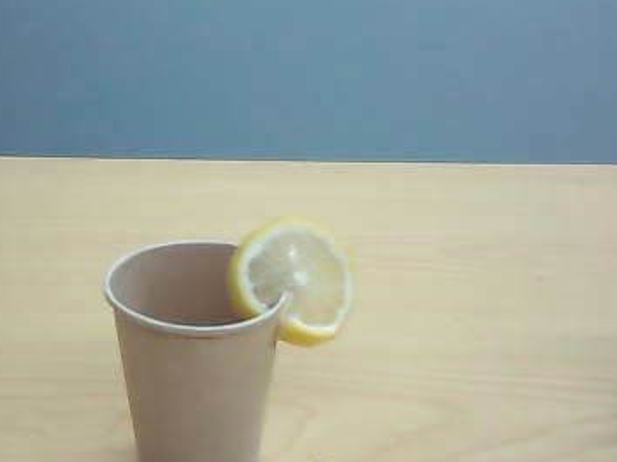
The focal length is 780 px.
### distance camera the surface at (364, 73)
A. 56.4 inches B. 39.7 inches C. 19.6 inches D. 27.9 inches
D

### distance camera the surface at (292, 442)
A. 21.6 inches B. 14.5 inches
B

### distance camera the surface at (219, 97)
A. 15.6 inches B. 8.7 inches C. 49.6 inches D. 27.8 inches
D

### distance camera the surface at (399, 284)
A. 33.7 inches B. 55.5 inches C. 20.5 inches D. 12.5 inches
C

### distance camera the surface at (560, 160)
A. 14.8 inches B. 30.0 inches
B

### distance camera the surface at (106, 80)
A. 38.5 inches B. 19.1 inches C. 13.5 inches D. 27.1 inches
D

